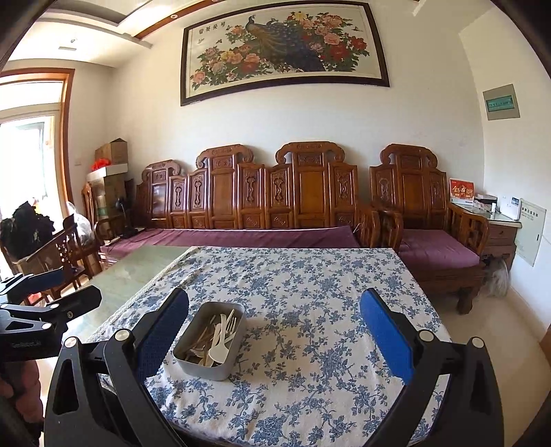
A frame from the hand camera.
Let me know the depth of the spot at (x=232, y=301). 24.3 inches
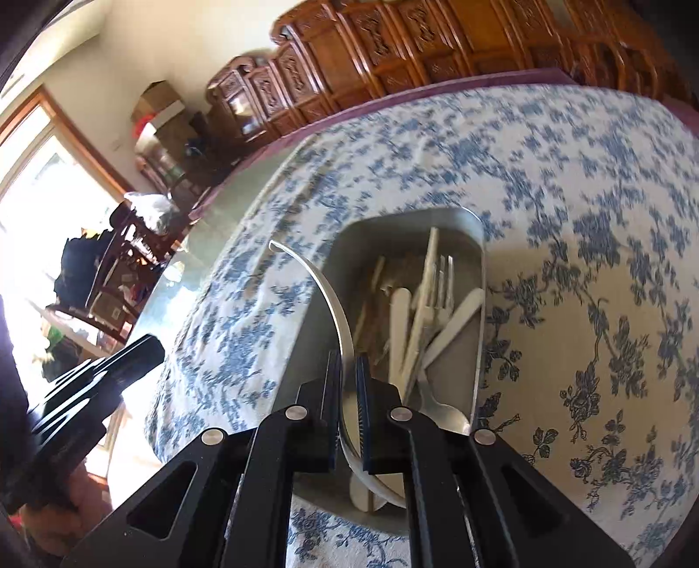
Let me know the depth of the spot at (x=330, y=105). 44.7 inches
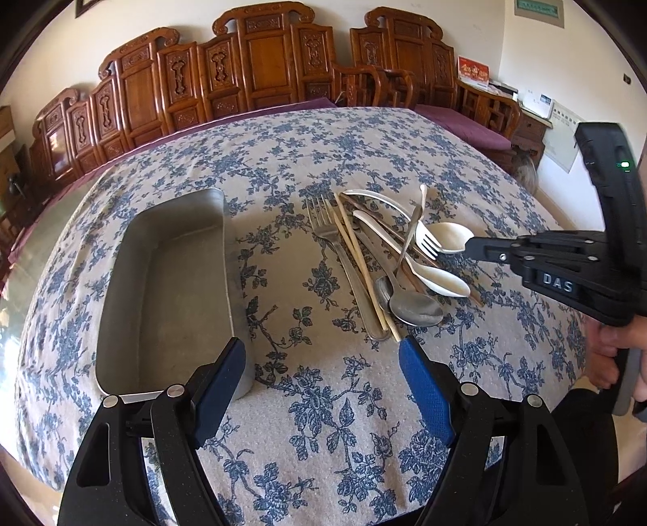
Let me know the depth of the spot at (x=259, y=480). 4.9 inches
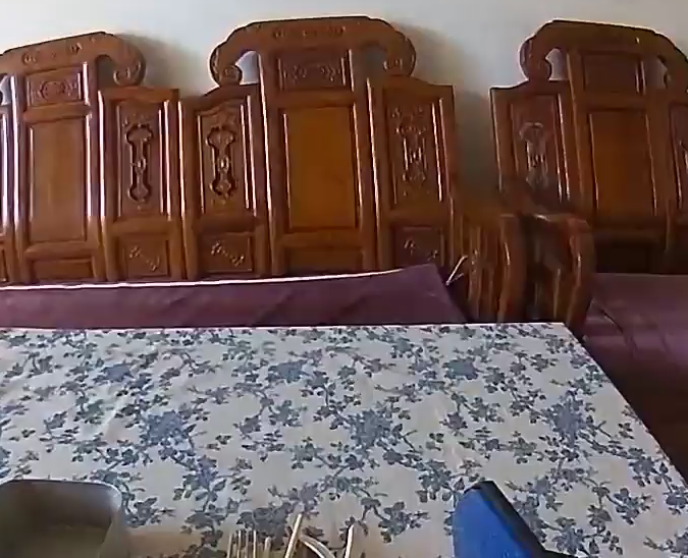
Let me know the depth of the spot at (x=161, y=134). 61.4 inches
